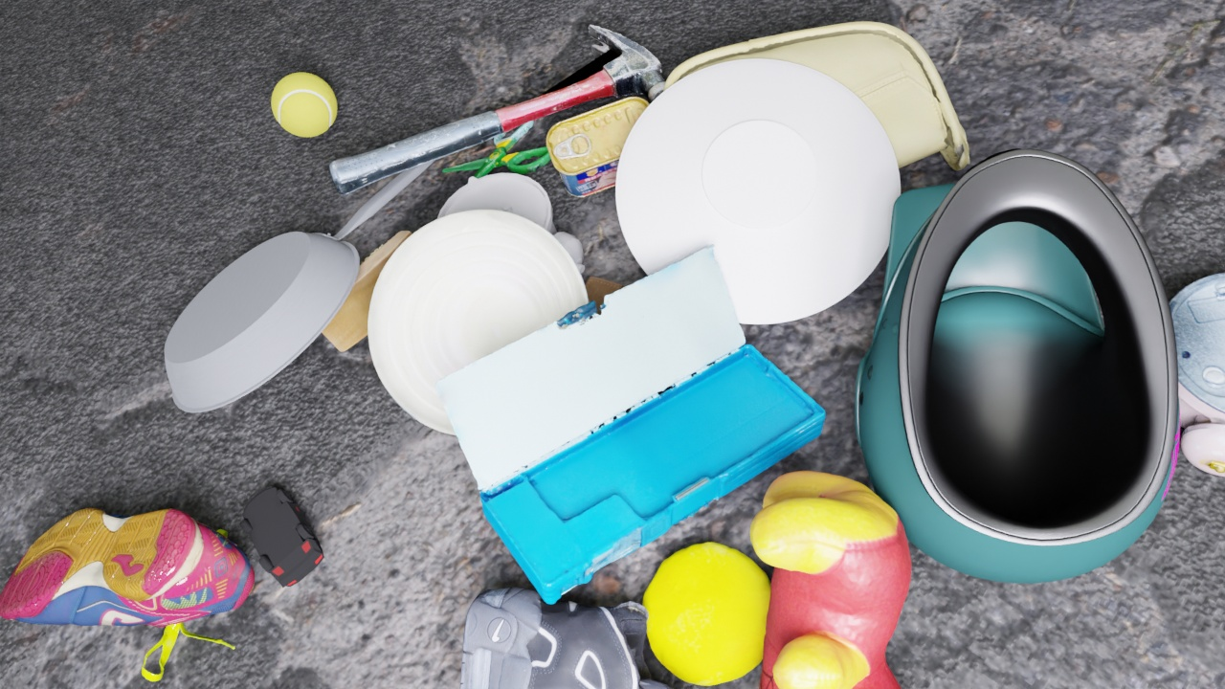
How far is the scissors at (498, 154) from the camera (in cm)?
85.1
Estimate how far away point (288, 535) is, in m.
0.674
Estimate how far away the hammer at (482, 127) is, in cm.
83.8
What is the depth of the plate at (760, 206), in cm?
70.0
